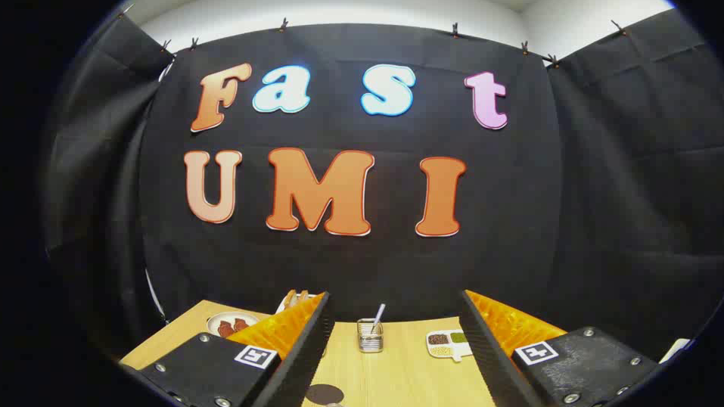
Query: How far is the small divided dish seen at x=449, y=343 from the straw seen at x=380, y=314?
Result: 237 mm.
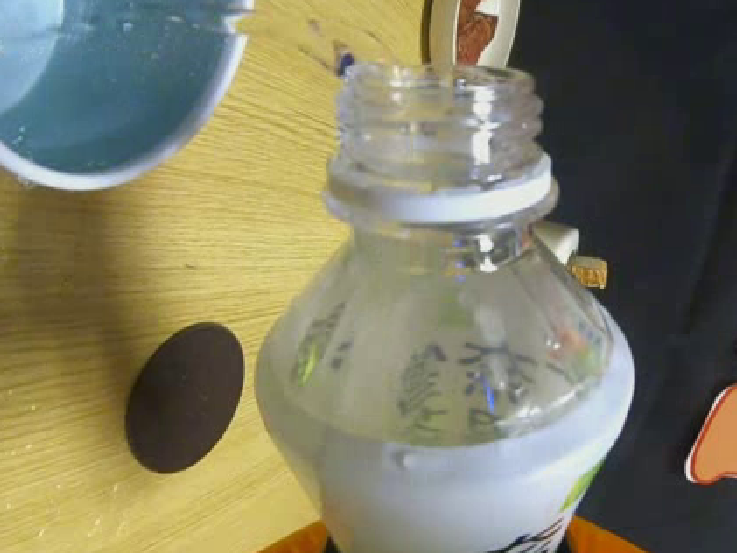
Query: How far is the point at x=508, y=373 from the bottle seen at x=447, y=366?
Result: 9 mm.
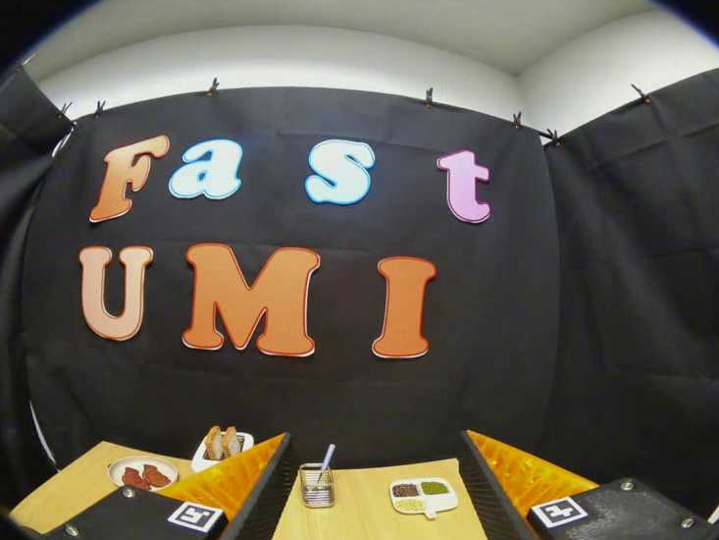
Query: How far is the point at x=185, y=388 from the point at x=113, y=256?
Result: 477 mm.
